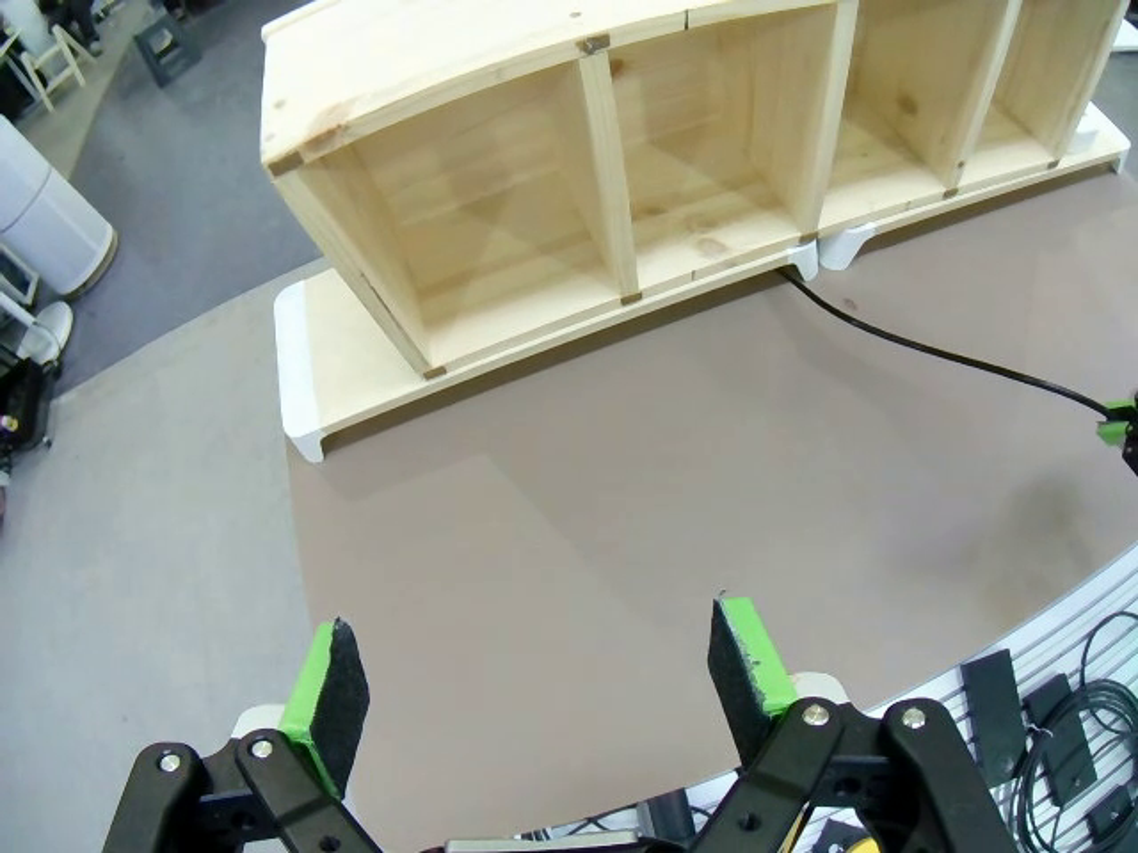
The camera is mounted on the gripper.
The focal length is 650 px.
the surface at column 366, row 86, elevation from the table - 33.8 centimetres
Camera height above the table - 54.5 centimetres
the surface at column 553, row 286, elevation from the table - 6.8 centimetres
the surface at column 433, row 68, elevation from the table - 33.8 centimetres
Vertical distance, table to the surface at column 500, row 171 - 9.5 centimetres
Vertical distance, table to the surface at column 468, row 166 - 11.7 centimetres
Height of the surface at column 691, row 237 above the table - 7.0 centimetres
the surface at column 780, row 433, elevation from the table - 0.0 centimetres
